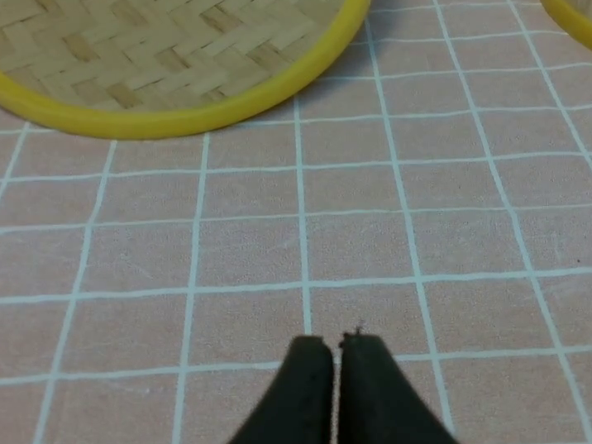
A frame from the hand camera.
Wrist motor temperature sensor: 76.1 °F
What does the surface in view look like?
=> It is a pinkish-beige surface with a grid of pale lines.
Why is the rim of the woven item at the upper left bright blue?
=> The rim of that woven item is actually yellow, not blue.
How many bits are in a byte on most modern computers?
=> Eight bits
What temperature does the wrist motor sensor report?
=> 76.1 °F
What distance is the spot at (460, 295) from the camera at in inches?
=> ~12.1 in
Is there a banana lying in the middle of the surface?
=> No, there is no banana in the middle of the surface.
What's the distance from my viewpoint to the spot at (293, 126) in inches?
=> ~15.6 in
